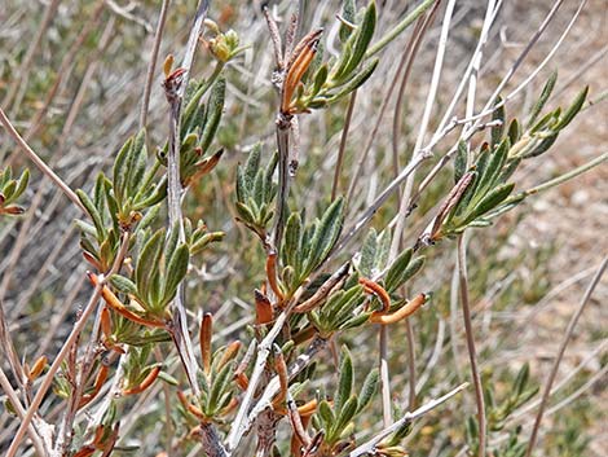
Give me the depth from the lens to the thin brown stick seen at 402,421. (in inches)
17.4
